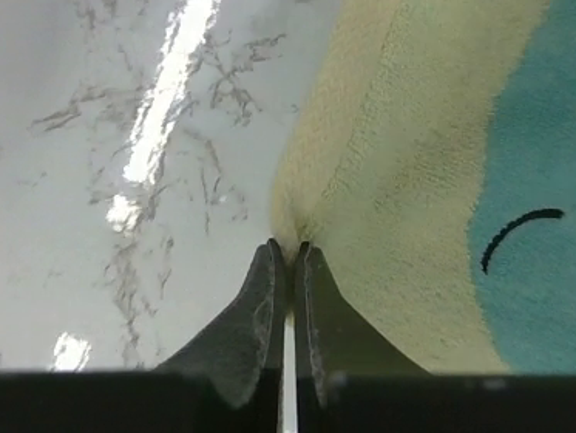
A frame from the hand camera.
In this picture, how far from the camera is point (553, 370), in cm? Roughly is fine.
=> The range from the camera to point (553, 370) is 19 centimetres.
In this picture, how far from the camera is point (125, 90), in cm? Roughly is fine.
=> The range from the camera to point (125, 90) is 19 centimetres.
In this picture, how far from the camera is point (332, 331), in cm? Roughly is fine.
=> The range from the camera to point (332, 331) is 9 centimetres.
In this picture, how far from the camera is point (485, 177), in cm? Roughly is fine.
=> The range from the camera to point (485, 177) is 18 centimetres.
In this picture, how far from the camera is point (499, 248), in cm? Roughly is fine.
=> The range from the camera to point (499, 248) is 18 centimetres.
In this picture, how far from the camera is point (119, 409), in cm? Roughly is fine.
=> The range from the camera to point (119, 409) is 3 centimetres.
